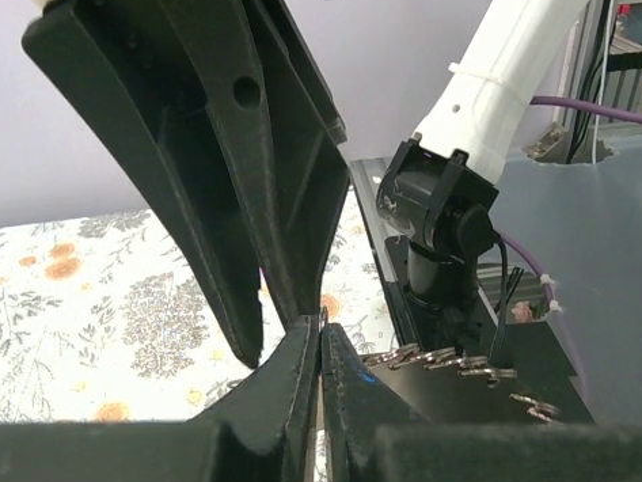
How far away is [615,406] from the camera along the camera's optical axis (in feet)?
1.27

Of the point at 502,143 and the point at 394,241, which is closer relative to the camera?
the point at 502,143

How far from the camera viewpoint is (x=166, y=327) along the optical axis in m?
0.50

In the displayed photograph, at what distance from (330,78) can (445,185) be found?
1.072 feet

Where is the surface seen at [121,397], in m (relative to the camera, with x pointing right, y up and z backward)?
(-0.166, -0.130, -0.435)

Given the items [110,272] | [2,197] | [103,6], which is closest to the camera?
[103,6]

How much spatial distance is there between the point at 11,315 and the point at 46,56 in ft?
1.53

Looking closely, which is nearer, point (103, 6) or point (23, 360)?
point (103, 6)

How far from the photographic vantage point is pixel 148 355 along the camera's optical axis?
1.556ft

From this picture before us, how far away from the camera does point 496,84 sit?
0.39 metres

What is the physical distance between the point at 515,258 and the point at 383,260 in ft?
0.44

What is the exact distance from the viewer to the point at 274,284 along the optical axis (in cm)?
16.3

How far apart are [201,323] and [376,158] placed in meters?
0.36

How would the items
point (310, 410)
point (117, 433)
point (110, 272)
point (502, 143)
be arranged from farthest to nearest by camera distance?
1. point (110, 272)
2. point (502, 143)
3. point (310, 410)
4. point (117, 433)

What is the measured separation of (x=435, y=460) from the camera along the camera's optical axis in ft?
0.10

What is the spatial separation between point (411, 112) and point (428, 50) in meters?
0.08

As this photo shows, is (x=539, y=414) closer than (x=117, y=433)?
No

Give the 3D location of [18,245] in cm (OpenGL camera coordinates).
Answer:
(-36.9, -0.5, -64.7)

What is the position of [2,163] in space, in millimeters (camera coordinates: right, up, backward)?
(-405, 98, -678)

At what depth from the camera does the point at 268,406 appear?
0.08 meters

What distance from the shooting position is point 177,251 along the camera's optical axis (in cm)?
60.6

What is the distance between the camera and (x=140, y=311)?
1.722 feet

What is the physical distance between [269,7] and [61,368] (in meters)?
0.41
